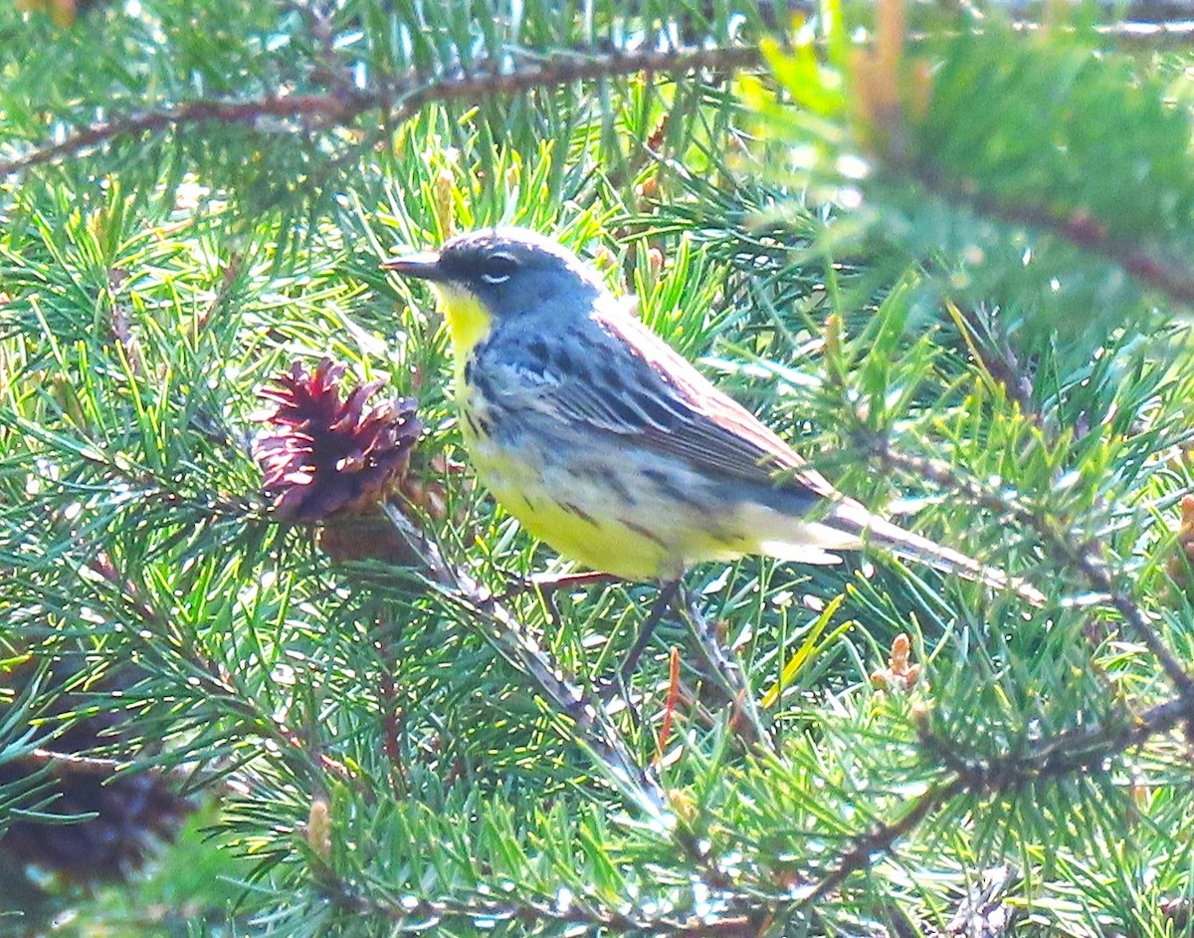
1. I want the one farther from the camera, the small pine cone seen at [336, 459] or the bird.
The bird
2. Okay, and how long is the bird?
Around 6.0 inches
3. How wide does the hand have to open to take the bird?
Around 1.9 inches
